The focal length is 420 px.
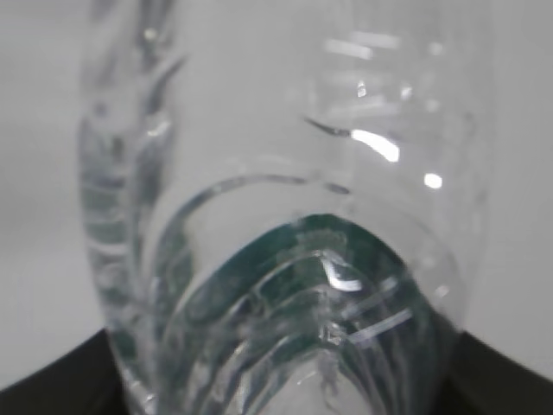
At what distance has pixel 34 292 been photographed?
305mm

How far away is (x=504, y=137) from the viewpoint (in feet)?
1.170

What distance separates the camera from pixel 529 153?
0.347 meters

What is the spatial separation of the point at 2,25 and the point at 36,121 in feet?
0.197

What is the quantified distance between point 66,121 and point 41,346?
16.9 cm

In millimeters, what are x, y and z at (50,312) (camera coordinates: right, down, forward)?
(-171, 91, 321)

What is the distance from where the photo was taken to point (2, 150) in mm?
264

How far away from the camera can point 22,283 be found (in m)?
0.296

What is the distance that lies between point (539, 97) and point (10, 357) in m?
0.451

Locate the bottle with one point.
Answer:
[285,217]

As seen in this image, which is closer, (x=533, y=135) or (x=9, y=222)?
(x=9, y=222)

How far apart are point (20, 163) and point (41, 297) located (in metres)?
0.101

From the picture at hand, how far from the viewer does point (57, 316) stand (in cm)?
32.8

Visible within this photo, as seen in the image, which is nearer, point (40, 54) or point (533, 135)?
point (40, 54)

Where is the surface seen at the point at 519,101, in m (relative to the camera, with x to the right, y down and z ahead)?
(0.202, -0.076, 0.358)

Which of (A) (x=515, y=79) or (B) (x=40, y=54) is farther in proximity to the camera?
(A) (x=515, y=79)

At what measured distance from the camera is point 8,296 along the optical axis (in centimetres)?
28.9

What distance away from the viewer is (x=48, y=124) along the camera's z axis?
288 millimetres
